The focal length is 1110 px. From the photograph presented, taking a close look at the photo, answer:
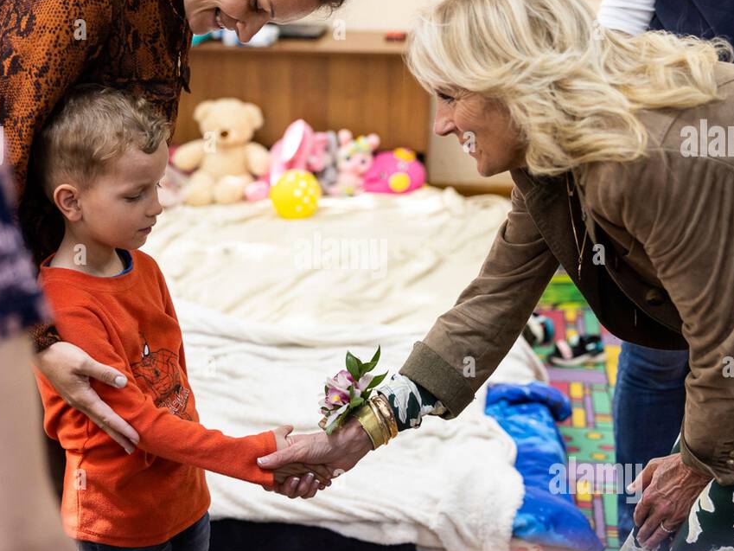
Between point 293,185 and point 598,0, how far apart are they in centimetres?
139

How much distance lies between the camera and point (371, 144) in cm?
437

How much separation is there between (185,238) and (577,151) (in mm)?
2576

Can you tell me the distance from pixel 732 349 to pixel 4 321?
866mm

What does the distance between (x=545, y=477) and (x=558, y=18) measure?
1346 mm

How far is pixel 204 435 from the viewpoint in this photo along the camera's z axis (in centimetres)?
135

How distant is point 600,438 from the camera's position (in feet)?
9.17

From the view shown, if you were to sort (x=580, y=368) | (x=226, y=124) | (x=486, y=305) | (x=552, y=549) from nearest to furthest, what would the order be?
1. (x=486, y=305)
2. (x=552, y=549)
3. (x=580, y=368)
4. (x=226, y=124)

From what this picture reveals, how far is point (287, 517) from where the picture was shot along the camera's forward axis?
215 centimetres

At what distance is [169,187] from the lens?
416 cm

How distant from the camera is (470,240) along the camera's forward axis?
146 inches

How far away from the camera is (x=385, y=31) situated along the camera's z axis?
4.54 meters

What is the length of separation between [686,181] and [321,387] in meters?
1.51

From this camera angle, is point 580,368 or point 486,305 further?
point 580,368

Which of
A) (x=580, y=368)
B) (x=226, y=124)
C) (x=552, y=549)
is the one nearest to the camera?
(x=552, y=549)

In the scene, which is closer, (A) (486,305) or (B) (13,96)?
(B) (13,96)

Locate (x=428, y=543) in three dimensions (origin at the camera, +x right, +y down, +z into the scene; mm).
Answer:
(120, 523, 2151)

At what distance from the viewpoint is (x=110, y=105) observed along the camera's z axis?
1.28 m

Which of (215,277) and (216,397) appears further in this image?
(215,277)

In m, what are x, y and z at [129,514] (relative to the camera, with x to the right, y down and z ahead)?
(-0.30, 0.30, 1.38)

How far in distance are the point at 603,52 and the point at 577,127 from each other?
4.4 inches

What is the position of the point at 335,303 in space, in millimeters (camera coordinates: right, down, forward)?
(-90, 78, 3099)

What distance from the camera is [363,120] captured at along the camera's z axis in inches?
176
